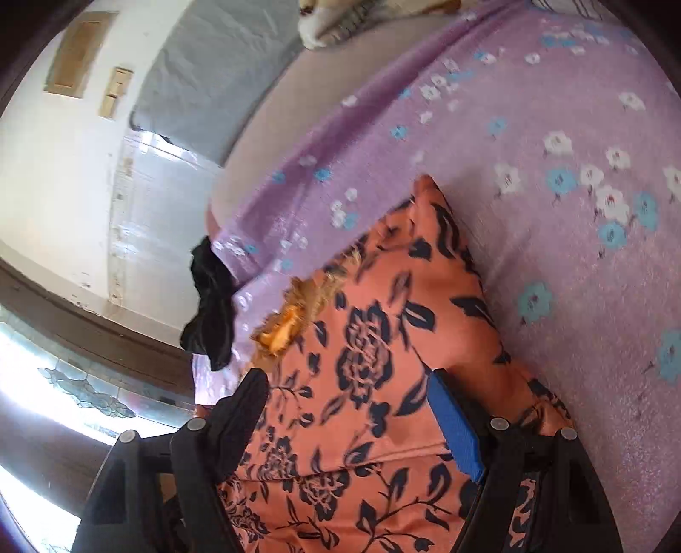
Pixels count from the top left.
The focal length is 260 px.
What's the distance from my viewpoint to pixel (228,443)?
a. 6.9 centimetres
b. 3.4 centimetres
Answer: a
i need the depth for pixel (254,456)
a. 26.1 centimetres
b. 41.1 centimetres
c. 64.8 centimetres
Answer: a
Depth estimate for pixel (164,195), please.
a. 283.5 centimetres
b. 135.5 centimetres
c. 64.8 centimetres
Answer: c
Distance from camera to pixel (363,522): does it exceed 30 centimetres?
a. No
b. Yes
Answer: a
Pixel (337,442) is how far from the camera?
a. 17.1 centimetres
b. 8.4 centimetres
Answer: a
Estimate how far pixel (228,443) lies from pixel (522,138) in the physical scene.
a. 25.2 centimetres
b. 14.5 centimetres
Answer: a
